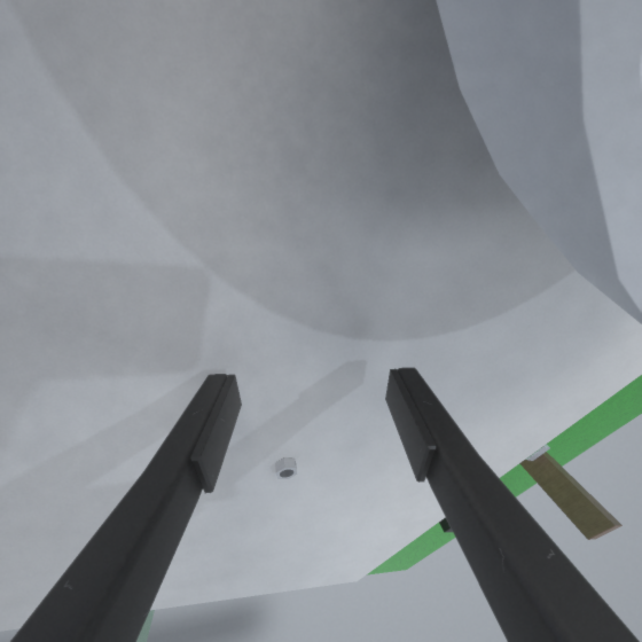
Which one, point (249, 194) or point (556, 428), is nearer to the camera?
point (249, 194)

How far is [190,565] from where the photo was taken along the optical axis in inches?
6.19

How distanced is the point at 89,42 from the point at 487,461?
250 mm

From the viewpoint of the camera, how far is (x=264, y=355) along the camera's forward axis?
8.2cm

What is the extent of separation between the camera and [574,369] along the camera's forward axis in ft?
0.418

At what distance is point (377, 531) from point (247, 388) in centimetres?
19.9

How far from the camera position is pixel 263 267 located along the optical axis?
0.218 ft

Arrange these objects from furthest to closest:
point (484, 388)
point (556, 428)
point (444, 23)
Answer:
point (556, 428) → point (484, 388) → point (444, 23)

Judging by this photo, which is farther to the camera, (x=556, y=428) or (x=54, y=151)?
(x=556, y=428)

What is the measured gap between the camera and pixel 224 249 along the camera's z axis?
62mm

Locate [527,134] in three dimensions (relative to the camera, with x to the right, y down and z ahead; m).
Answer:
(0.016, -0.014, 0.018)

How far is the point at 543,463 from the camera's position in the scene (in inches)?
76.22

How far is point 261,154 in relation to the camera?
53mm

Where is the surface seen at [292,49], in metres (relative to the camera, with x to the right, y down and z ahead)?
(-0.005, -0.053, 0.046)

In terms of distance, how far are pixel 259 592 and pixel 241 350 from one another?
10.85 inches

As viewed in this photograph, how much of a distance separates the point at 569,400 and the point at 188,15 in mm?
228

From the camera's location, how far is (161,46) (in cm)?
4.3

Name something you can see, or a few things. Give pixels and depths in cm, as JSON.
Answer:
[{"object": "nut", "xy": [286, 464], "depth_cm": 11.2}]
